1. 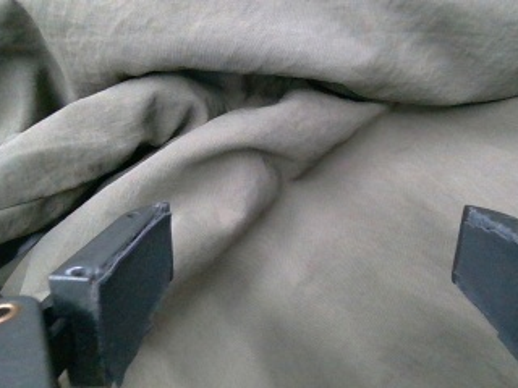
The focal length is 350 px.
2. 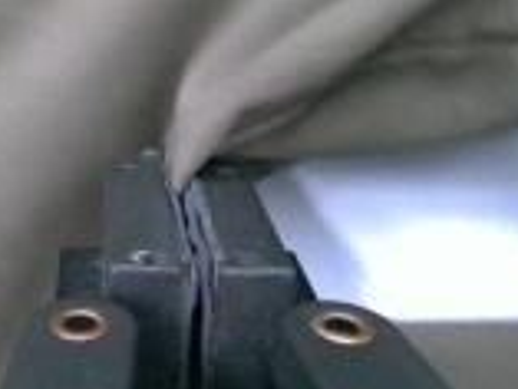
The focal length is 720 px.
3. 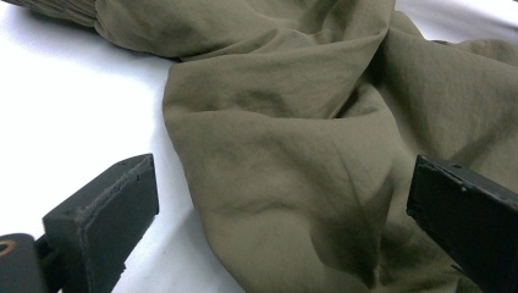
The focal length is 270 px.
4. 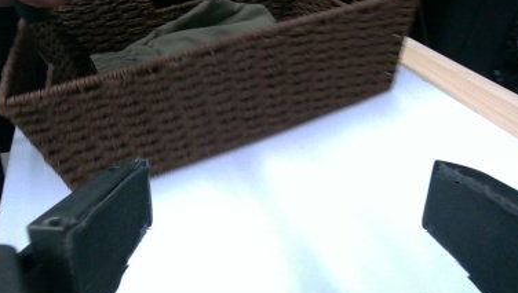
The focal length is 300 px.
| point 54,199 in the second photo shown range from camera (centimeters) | 14 |
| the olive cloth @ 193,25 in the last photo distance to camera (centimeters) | 44 |
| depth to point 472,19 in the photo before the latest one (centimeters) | 28 |
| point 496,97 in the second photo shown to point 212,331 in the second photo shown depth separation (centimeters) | 6 |
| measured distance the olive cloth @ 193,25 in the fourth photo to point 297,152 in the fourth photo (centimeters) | 26 |
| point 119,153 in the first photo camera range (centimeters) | 19 |
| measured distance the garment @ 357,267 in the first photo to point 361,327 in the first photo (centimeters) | 2 |
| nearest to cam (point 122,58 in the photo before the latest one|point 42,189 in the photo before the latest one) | point 42,189 in the photo before the latest one |
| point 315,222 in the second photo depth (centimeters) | 14 |
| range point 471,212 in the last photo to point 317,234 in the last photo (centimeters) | 19 |
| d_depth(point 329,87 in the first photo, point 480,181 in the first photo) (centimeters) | 4 |
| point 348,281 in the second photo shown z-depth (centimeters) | 14 |
